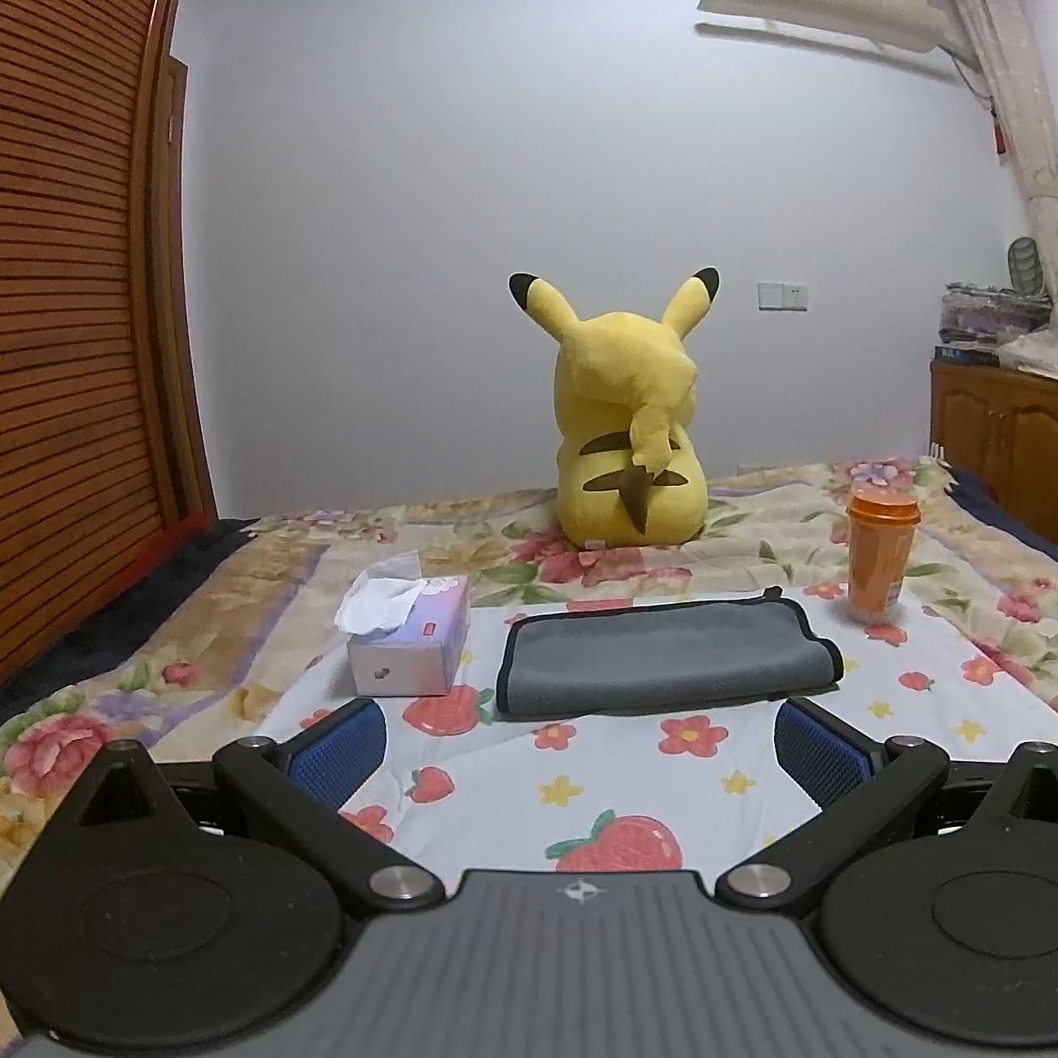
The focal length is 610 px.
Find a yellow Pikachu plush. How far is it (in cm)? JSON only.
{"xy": [626, 373], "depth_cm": 83.3}
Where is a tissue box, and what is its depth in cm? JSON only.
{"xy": [408, 662], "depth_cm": 52.4}
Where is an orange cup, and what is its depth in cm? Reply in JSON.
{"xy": [884, 516], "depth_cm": 56.9}
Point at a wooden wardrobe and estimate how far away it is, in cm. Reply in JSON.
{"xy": [74, 446], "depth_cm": 62.0}
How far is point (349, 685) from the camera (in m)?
0.553
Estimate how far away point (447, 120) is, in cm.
150.9
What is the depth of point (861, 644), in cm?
58.0
